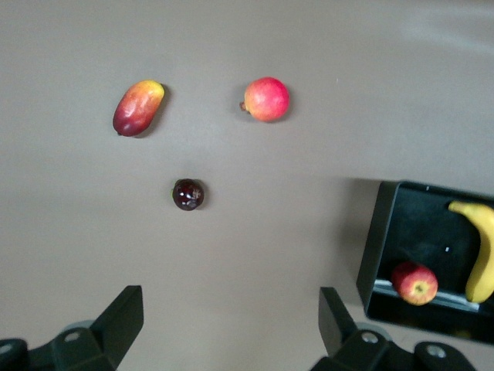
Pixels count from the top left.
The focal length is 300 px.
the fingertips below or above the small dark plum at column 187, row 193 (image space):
Below
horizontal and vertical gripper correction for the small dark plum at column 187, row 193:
Left by 10.5 cm; up by 1.8 cm
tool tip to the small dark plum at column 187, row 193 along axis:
39.7 cm
